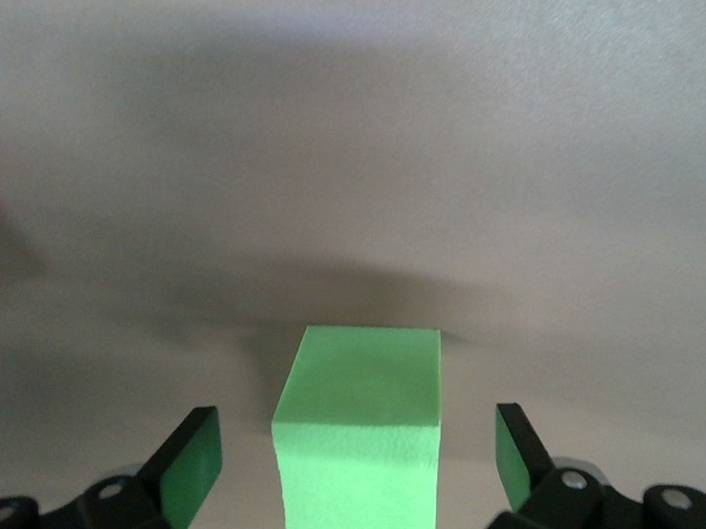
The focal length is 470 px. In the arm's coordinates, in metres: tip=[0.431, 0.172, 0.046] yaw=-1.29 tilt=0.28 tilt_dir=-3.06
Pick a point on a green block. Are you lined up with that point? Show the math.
Green block: at (356, 423)
Where the gripper would land: (359, 410)
Error right in the picture ≈ 0.001 m
Error up in the picture ≈ 0.006 m (measured parallel to the ground, though from here the point appears below the landing spot)
Picture right, in the arm's axes = (cos(yaw), sin(yaw)) = (cos(-1.29), sin(-1.29)) = (0.277, -0.961)
Picture up, in the arm's axes = (-sin(yaw), cos(yaw)) = (0.961, 0.277)
Move = error right * picture right + error up * picture up = 0.001 * (0.277, -0.961) + 0.006 * (0.961, 0.277) = (0.006, 0.001) m
Goal = tip + move = (0.431, 0.172) + (0.006, 0.001) = (0.437, 0.173) m
Distance to move = sqrt(0.006^2 + 0.001^2) = 0.006 m
Lined up (within 0.02 m)? 0.006 < 0.02, so yes
